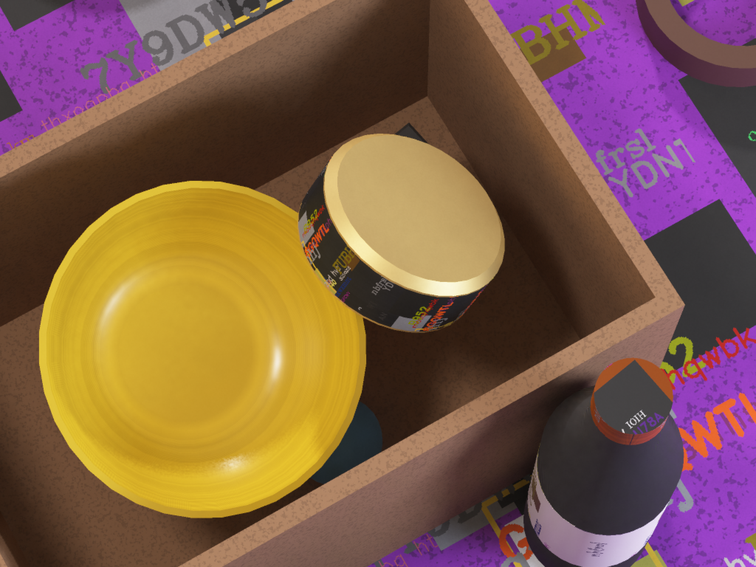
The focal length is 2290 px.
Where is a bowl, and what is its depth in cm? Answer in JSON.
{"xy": [198, 351], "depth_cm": 99.4}
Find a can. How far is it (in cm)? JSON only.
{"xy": [400, 232], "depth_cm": 94.8}
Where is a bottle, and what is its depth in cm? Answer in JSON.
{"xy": [605, 469], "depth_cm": 91.8}
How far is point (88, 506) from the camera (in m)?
1.090
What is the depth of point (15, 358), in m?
1.113
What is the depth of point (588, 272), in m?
1.030
